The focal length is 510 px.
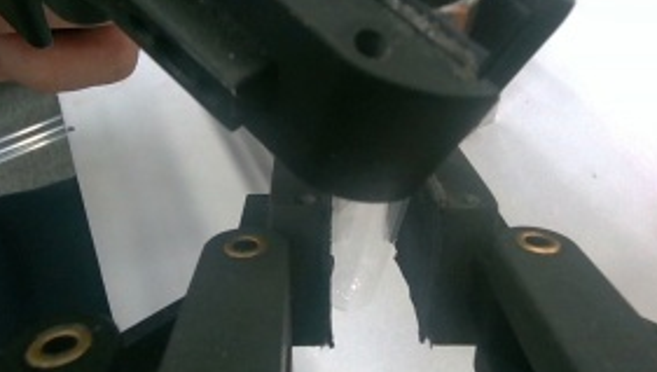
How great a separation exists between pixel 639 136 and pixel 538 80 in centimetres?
5.5

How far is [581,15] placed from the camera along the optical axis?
0.294 m

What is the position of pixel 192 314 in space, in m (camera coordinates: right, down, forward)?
(-0.018, 0.017, 0.069)

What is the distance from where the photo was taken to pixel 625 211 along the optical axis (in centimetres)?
21.5

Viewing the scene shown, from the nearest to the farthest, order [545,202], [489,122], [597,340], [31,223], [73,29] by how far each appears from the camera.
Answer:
1. [597,340]
2. [73,29]
3. [545,202]
4. [489,122]
5. [31,223]

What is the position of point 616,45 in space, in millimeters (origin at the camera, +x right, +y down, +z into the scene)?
(157, -77, 276)

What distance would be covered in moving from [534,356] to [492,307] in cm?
1.9

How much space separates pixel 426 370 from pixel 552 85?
0.538 feet

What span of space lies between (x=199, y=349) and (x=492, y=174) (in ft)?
0.639

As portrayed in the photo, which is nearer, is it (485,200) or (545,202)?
(485,200)

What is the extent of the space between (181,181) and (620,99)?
0.730ft

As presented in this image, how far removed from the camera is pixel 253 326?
0.220 ft

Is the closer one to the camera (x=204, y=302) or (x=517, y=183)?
(x=204, y=302)

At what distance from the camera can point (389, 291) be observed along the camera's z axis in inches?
8.04

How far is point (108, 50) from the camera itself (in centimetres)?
11.7

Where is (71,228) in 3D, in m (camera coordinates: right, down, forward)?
(-0.149, 0.024, 0.294)

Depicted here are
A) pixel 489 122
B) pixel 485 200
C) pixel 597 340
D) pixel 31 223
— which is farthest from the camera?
pixel 31 223

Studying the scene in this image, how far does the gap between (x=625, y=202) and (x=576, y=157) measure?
0.095 feet

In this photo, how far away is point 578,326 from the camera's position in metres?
0.067

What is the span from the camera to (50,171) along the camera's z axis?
1.129 metres

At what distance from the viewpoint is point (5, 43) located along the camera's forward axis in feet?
0.350

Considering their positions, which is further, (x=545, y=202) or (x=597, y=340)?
(x=545, y=202)

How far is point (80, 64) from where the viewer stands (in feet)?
0.379
